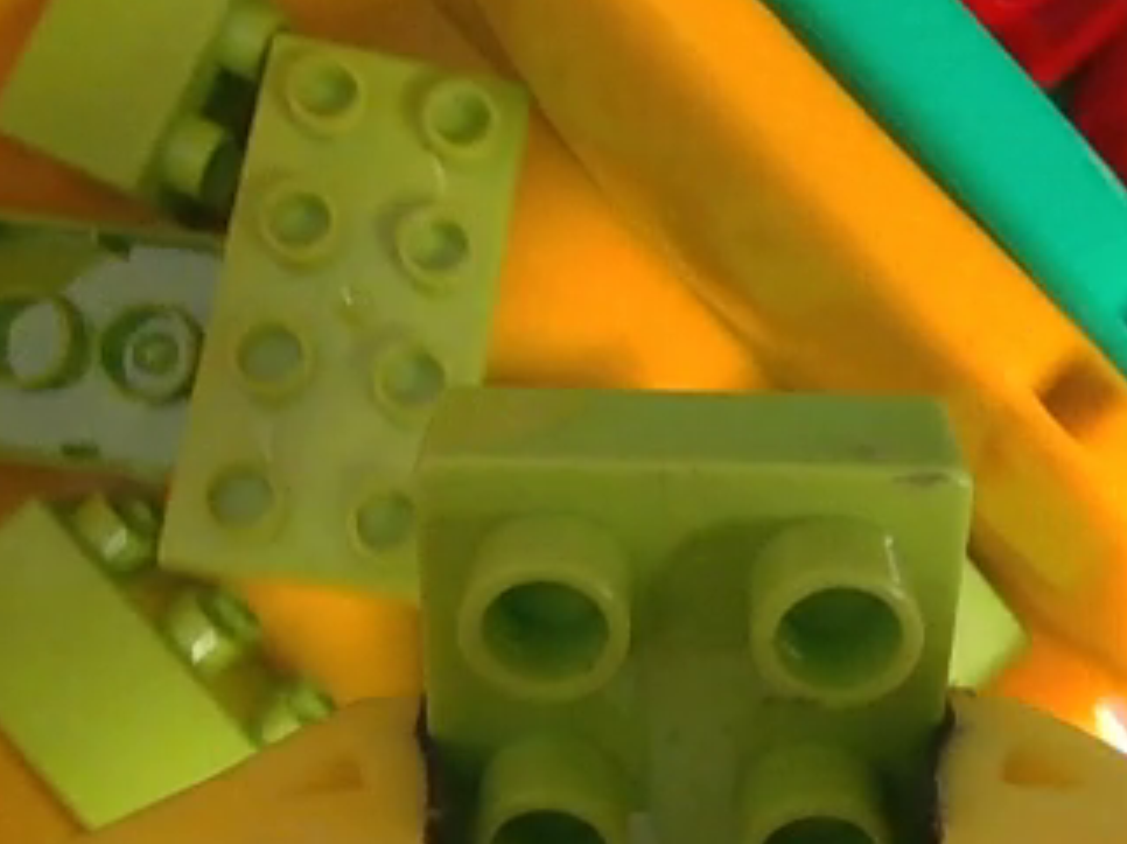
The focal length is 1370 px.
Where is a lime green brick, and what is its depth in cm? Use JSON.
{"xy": [694, 558], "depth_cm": 7.9}
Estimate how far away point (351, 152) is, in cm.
16.1
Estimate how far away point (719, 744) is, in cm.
8.3
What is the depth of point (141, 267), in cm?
17.8
